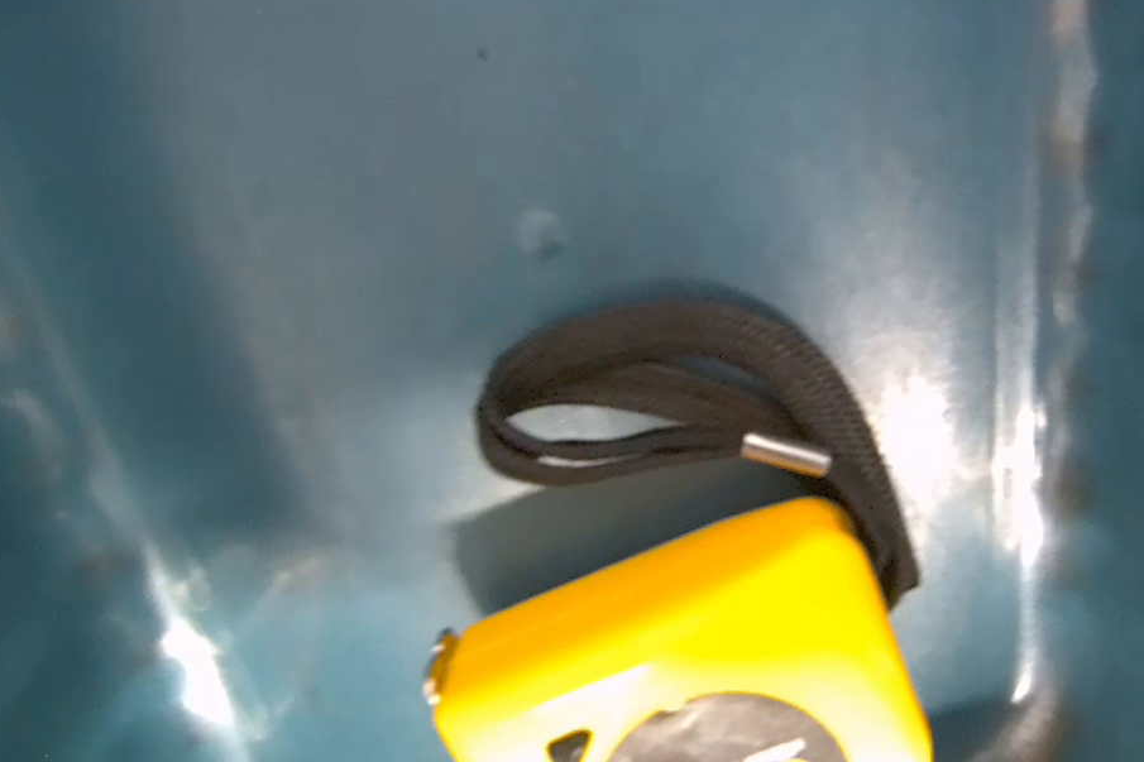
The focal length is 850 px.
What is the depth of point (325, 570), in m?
0.121
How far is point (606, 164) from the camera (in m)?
0.102
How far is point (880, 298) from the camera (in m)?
0.113
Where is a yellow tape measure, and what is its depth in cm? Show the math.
Position in the image: (684, 732)
Opposite edges: (437, 654), (887, 615)
Size in pixels = √((887 − 437)² + (654 − 615)²) = 452 px
Actual size ≈ 5.8 cm
Distance from the camera = focal length × actual size / size in pixels = 850 × 5.8 / 452 = 10.9 cm
